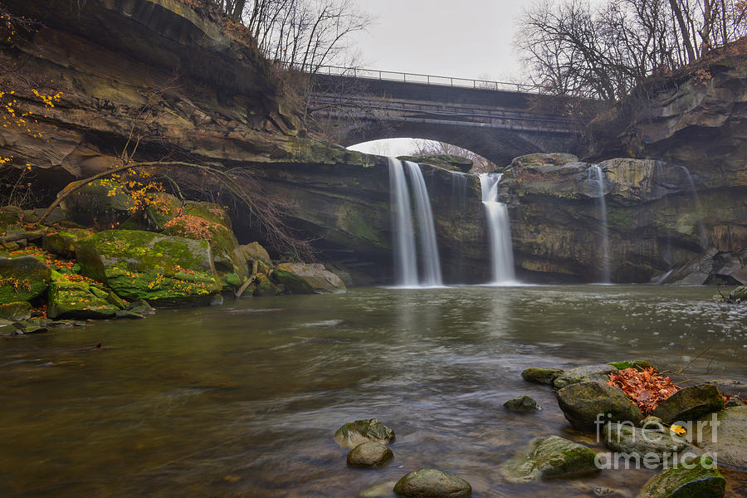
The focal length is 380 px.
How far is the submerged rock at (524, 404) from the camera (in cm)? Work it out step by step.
Edges: (502, 406), (537, 403)
Physical size ~ 29.2 cm
Size in the image = sqrt((537 - 502)**2 + (406 - 403)**2) = 35 px
Distance from the camera = focal length * physical size / size in the image = 380 * 29.2 / 35 = 317.0 cm
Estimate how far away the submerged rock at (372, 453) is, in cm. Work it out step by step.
Edges: (346, 456), (393, 456)
Physical size ~ 28.6 cm
Size in the image = 393 - 346 = 47 px
Distance from the camera = focal length * physical size / size in the image = 380 * 28.6 / 47 = 231.2 cm
